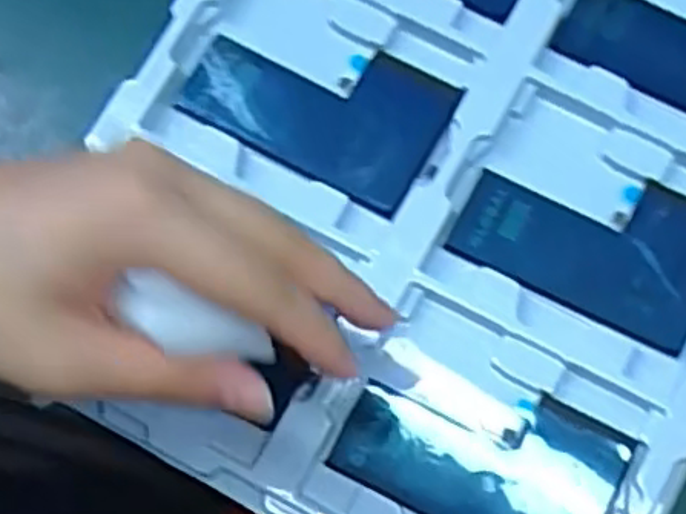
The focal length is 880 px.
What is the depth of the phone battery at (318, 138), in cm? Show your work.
Opposite edges: (209, 45), (428, 157)
Physical size ≈ 10.8 cm
Size in the image = sqrt((428 - 209)^2 + (157 - 45)^2) = 246 px
Distance from the camera = focal length * physical size / size in the image = 880 * 10.8 / 246 = 38.6 cm
